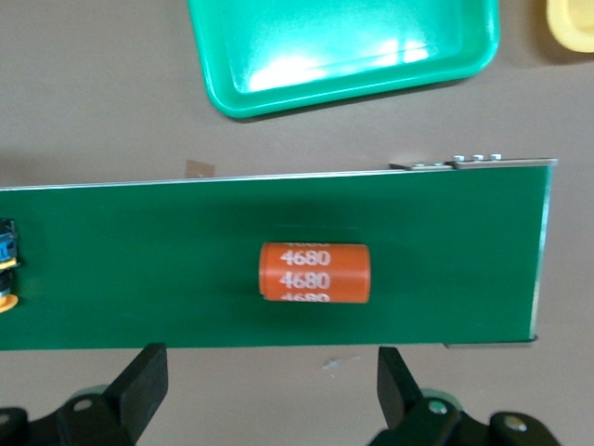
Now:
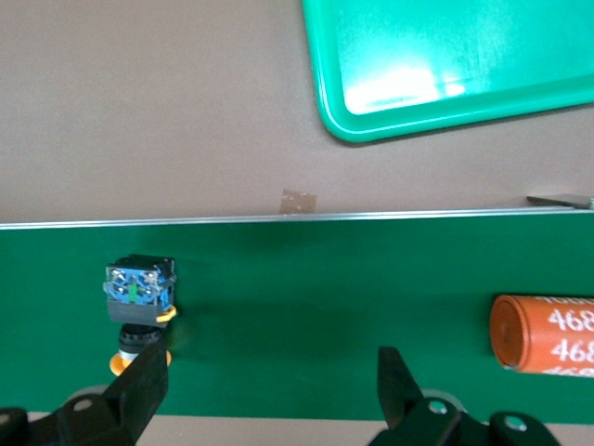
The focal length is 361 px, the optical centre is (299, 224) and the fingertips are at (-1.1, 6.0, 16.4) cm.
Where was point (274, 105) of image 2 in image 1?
[175, 86]
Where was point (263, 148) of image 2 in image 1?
[167, 124]
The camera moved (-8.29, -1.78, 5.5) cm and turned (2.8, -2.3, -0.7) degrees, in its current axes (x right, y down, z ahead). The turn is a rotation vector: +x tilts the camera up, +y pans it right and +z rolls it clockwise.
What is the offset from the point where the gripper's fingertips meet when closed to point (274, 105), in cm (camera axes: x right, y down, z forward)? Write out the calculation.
Same point in image 1: (175, 86)
Lens distortion: small
With the camera's turn undone = (175, 86) rotated by (-2.8, 2.3, 0.7) degrees = (194, 106)
Shift in x = 194 - 274 = -80 px
Pixels from centre = 194 - 299 = -105 px
Depth = (focal length * move right - pixels from centre * move ahead) / shift = (361 * (-8.29) - (-105) * 5.5) / (-80) = (-2992.69 - (-577.5)) / (-80) = -2415.19 / (-80) = 30.2 cm
Right of the camera = (x - centre x) * depth / focal length = (274 - 299) * 30.2 / 361 = -2.1 cm
Down from the camera = (y - centre y) * depth / focal length = (105 - 224) * 30.2 / 361 = -10.0 cm
Offset = (right, down, depth) - fingertips = (-2.1, -10.0, 30.2) - (-1.1, 6.0, 16.4) = (-1.0, -16.0, 13.8) cm
Is that point where the fingertips would close? no
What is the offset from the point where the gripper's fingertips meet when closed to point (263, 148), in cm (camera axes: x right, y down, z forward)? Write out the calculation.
Same point in image 1: (167, 124)
Lens distortion: small
With the camera's turn undone = (167, 124) rotated by (-2.8, 2.3, 0.7) degrees = (186, 143)
Shift in x = 186 - 263 = -77 px
Pixels from centre = 186 - 299 = -113 px
Depth = (focal length * move right - pixels from centre * move ahead) / shift = (361 * (-8.29) - (-113) * 5.5) / (-77) = (-2992.69 - (-621.5)) / (-77) = -2371.19 / (-77) = 30.8 cm
Right of the camera = (x - centre x) * depth / focal length = (263 - 299) * 30.8 / 361 = -3.1 cm
Down from the camera = (y - centre y) * depth / focal length = (148 - 224) * 30.8 / 361 = -6.5 cm
Offset = (right, down, depth) - fingertips = (-3.1, -6.5, 30.8) - (-1.1, 6.0, 16.4) = (-2.0, -12.5, 14.4) cm
Is that point where the fingertips would close? no
